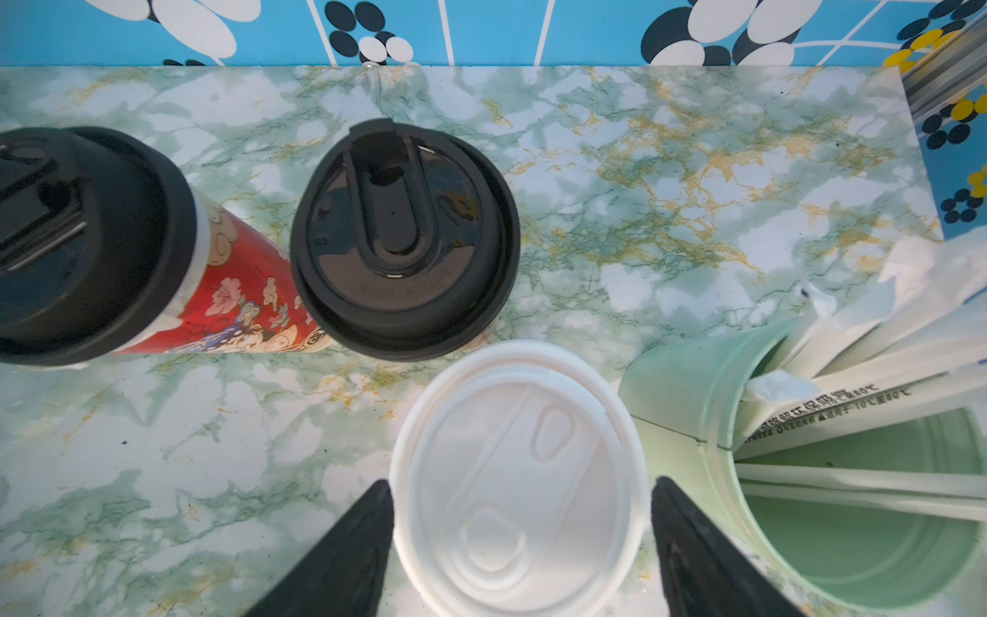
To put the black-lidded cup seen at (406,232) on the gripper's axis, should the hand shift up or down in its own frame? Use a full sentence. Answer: For pointing at the black-lidded cup seen at (406,232), the required vertical shift in the tool frame is up.
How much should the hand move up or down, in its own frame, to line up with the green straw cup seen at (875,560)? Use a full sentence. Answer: The up/down move of the end effector in its own frame that lines it up with the green straw cup seen at (875,560) is 73 mm down.
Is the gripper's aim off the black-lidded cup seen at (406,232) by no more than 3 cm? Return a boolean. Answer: False
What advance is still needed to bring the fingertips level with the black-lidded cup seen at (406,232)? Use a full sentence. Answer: The approach depth from the fingertips to the black-lidded cup seen at (406,232) is about 56 mm.
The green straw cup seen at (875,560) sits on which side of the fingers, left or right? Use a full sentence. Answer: In the photo, the green straw cup seen at (875,560) is found to the right of the gripper.
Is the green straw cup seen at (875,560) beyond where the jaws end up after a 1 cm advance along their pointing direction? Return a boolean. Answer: True
